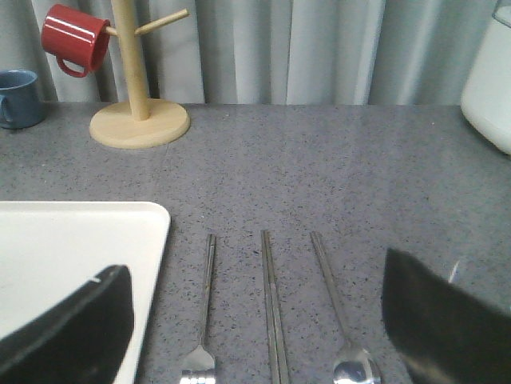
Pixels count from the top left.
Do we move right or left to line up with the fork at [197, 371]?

Left

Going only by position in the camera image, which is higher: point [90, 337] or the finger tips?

The finger tips

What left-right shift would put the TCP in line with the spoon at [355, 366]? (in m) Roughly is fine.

Right 0.08 m

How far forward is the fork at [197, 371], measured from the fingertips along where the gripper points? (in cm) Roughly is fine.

13 cm

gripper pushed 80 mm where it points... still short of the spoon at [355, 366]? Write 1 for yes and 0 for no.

1

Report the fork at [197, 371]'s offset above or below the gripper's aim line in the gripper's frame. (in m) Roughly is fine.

Down 0.17 m

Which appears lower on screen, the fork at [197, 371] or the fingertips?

The fork at [197, 371]

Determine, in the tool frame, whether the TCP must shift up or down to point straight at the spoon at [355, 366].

Down

